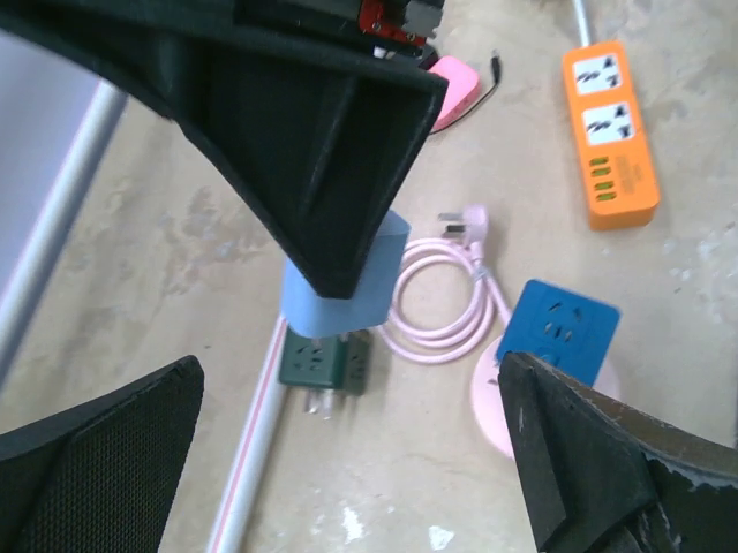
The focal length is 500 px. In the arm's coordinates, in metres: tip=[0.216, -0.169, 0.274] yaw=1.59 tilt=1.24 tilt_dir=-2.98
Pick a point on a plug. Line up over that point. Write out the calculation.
Plug: pixel (376, 302)
Where the gripper would land: (493, 426)
Gap right in the image ≈ -0.006 m
Gap up in the image ≈ 0.028 m
Image right, in the arm's axes = (cos(yaw), sin(yaw)) = (cos(1.59), sin(1.59)) = (-0.019, 1.000)
Image up, in the arm's axes = (-sin(yaw), cos(yaw)) = (-1.000, -0.019)
Move = gap right × image right + gap up × image up = -0.006 × (-0.019, 1.000) + 0.028 × (-1.000, -0.019) = (-0.028, -0.007) m
New position = tip + move = (0.216, -0.169) + (-0.028, -0.007) = (0.188, -0.176) m
Length of the move = √((-0.028)² + (-0.007)²) = 0.029 m
Lined up already (within 0.02 m)? 0.029 ≥ 0.02, so no
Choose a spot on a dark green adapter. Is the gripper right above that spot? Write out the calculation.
Dark green adapter: pixel (322, 363)
Where the gripper would land: (493, 426)
Gap right in the image ≈ -0.120 m
Gap up in the image ≈ 0.046 m
Image right, in the arm's axes = (cos(yaw), sin(yaw)) = (cos(1.59), sin(1.59)) = (-0.019, 1.000)
Image up, in the arm's axes = (-sin(yaw), cos(yaw)) = (-1.000, -0.019)
Move = gap right × image right + gap up × image up = -0.120 × (-0.019, 1.000) + 0.046 × (-1.000, -0.019) = (-0.044, -0.121) m
New position = tip + move = (0.216, -0.169) + (-0.044, -0.121) = (0.172, -0.290) m
Length of the move = √((-0.044)² + (-0.121)²) = 0.129 m
Lined up (within 0.02 m)? 0.129 ≥ 0.02, so no
